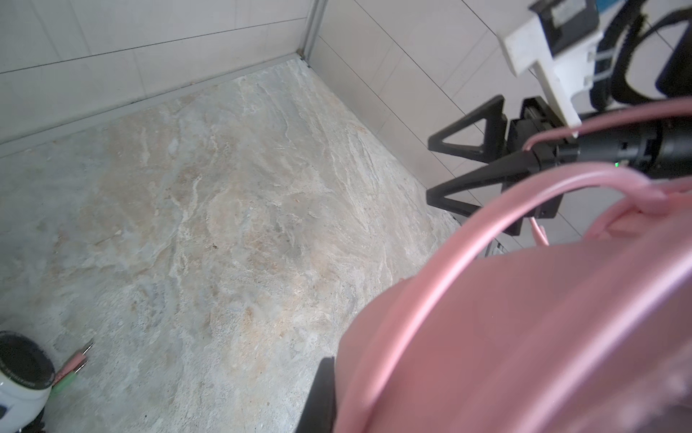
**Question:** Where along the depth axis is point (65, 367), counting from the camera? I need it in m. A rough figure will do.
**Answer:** roughly 0.28 m

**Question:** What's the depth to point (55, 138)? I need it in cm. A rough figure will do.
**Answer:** roughly 37 cm

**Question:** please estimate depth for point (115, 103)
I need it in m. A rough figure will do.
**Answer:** roughly 0.44 m

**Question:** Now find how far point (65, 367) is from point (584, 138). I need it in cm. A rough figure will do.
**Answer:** roughly 55 cm

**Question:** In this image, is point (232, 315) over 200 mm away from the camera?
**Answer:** yes

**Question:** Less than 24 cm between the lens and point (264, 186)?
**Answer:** no

